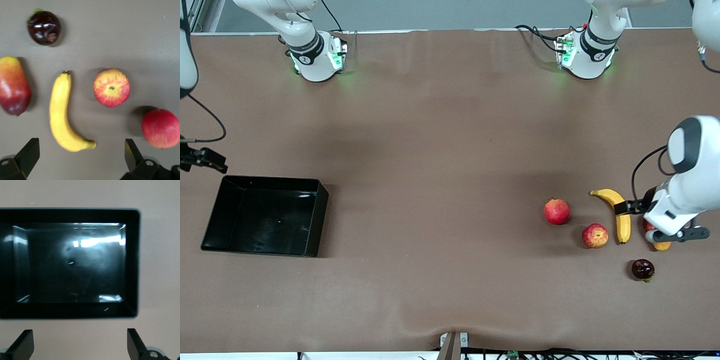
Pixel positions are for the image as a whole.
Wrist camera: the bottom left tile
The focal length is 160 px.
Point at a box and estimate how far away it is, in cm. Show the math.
Location: (65, 215)
Edge pixels: (65, 208), (65, 318)
Size in pixels = 318 - 208 = 110 px
Actual size ≈ 24.9 cm
Depth = focal length * actual size / size in pixels = 160 * 24.9 / 110 = 36.2 cm
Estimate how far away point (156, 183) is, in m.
0.416
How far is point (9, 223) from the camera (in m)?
0.412
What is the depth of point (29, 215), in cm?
37.3
